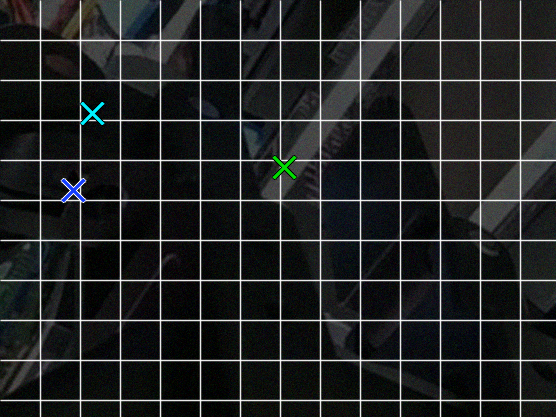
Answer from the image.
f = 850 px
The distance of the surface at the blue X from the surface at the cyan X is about 1.1 cm.
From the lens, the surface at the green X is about 19.9 cm away.
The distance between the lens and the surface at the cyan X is 11.0 cm.
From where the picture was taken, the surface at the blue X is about 10.6 cm away.
